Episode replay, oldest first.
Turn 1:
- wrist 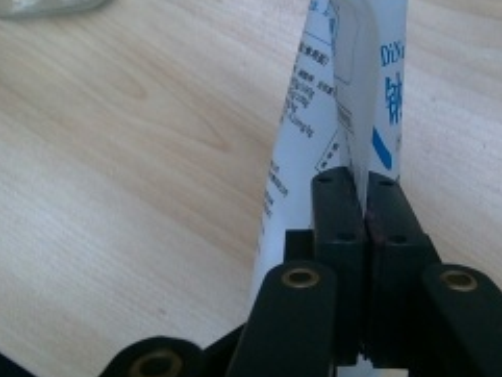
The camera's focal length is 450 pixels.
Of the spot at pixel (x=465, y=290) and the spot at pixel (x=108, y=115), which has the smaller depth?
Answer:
The spot at pixel (x=465, y=290)
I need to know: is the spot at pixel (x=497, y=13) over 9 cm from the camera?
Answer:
Yes
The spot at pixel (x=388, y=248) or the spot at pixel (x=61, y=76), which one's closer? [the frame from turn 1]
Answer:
The spot at pixel (x=388, y=248)
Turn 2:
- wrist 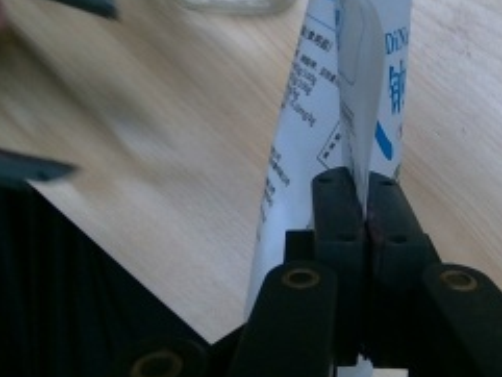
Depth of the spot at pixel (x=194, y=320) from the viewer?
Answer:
About 26 cm
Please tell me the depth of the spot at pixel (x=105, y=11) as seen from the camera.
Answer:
About 20 cm
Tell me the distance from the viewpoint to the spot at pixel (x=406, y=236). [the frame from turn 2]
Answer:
About 8 cm
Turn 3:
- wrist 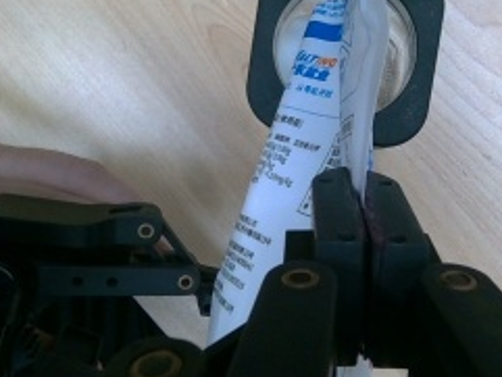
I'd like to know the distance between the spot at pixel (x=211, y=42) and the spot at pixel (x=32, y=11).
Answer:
About 11 cm
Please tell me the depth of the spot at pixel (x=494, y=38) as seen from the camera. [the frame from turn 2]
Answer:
About 23 cm
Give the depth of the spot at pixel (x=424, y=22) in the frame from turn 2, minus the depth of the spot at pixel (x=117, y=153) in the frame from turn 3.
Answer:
-4 cm
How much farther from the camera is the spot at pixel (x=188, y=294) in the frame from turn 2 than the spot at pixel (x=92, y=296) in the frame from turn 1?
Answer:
4 cm
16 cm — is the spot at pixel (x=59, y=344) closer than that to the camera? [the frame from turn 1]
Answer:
No
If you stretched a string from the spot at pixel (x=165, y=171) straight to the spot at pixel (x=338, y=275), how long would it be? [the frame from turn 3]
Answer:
About 21 cm
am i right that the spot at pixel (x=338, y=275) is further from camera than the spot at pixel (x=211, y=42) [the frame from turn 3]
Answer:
No
